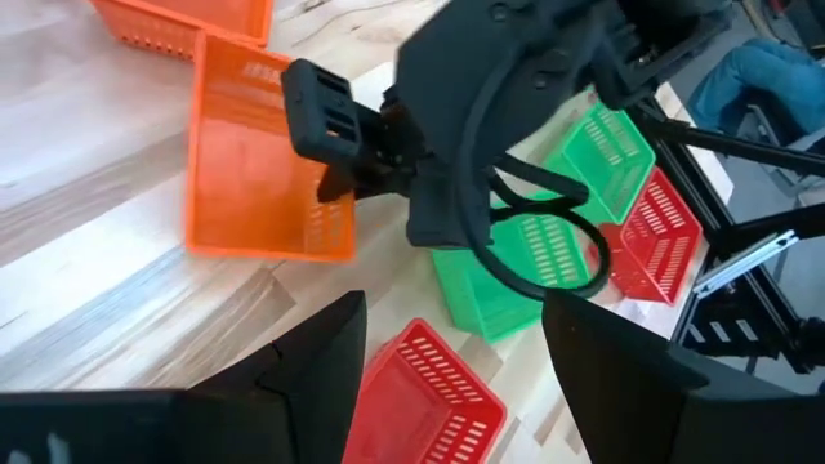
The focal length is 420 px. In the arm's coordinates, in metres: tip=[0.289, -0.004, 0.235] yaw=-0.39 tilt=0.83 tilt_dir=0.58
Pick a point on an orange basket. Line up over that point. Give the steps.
Orange basket: at (255, 213)
Where the gripper would land: (259, 348)
Error right in the picture ≈ -0.014 m
Error up in the picture ≈ 0.102 m
Picture right, in the arm's axes = (cos(yaw), sin(yaw)) = (cos(-0.39), sin(-0.39)) = (0.925, -0.380)
Picture up, in the arm's axes = (-sin(yaw), cos(yaw)) = (0.380, 0.925)
Move = error right × picture right + error up × picture up = -0.014 × (0.925, -0.380) + 0.102 × (0.380, 0.925) = (0.026, 0.100) m
New position = tip + move = (0.289, -0.004) + (0.026, 0.100) = (0.315, 0.096) m
Length of the move = √(0.026² + 0.100²) = 0.103 m
Lined up already (within 0.02 m)? 0.103 ≥ 0.02, so no
